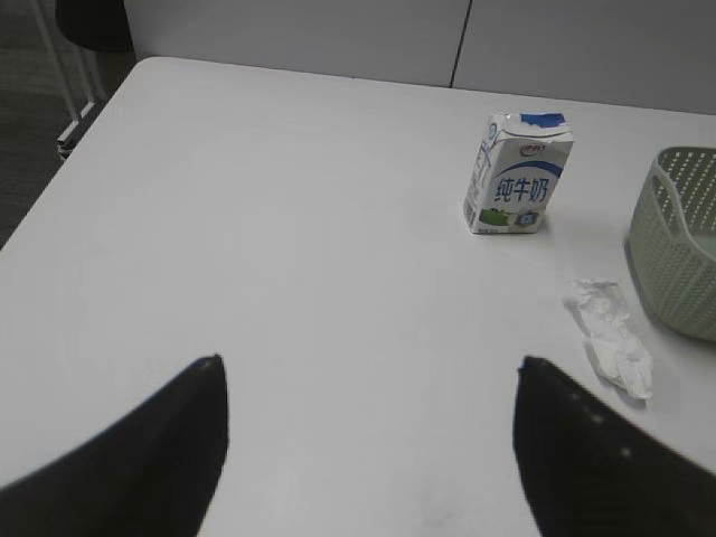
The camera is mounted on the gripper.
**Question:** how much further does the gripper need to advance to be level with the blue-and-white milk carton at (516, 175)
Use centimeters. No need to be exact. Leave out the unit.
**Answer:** 37

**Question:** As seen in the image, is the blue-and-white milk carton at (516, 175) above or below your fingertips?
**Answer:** above

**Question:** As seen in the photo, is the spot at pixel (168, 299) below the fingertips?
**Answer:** no

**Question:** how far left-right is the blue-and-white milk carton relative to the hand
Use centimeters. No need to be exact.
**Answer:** right 13

